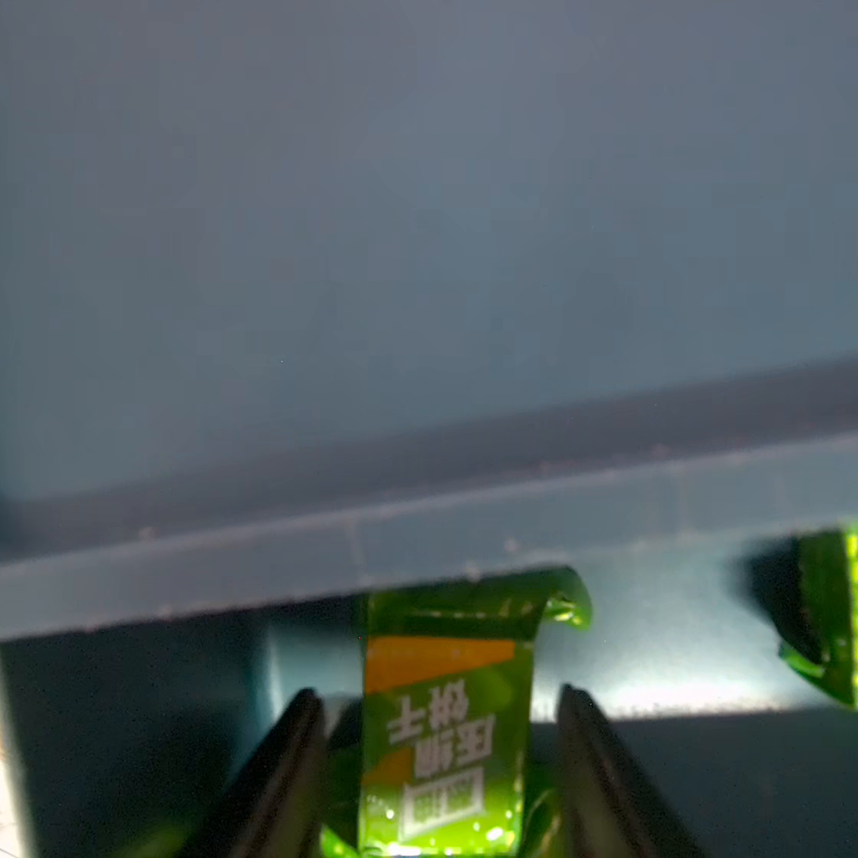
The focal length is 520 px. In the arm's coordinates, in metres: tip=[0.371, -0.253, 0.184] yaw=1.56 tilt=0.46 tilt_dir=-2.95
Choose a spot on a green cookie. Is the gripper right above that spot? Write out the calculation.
Green cookie: pixel (445, 741)
Going straight down, the gripper lands at: (448, 707)
Offset right in the picture ≈ 0.001 m
Offset up in the picture ≈ 0.001 m
Picture right, in the arm's axes = (cos(yaw), sin(yaw)) = (cos(1.56), sin(1.56)) = (0.011, 1.000)
Picture up, in the arm's axes = (-sin(yaw), cos(yaw)) = (-1.000, 0.011)
Move = offset right * picture right + offset up * picture up = 0.001 * (0.011, 1.000) + 0.001 * (-1.000, 0.011) = (-0.001, 0.001) m
Target = tip + move = (0.371, -0.253) + (-0.001, 0.001) = (0.370, -0.252) m
Distance to move = sqrt((-0.001)^2 + 0.001^2) = 0.001 m
Lined up (within 0.02 m)? 0.001 < 0.02, so yes
